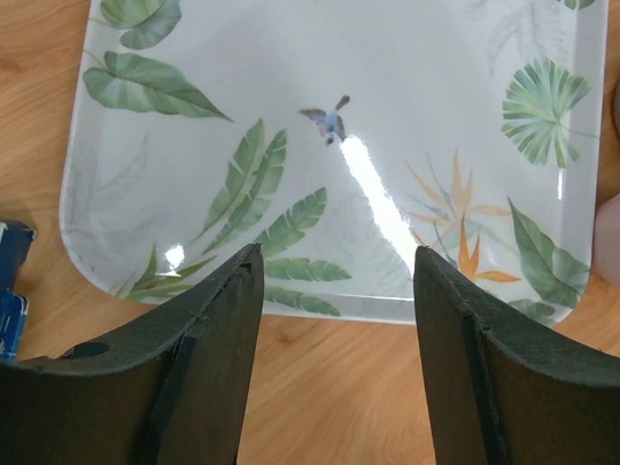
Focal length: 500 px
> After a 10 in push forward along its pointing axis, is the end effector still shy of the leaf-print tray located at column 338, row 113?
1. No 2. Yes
1. No
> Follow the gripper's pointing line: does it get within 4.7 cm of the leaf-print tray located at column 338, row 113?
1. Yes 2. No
2. No
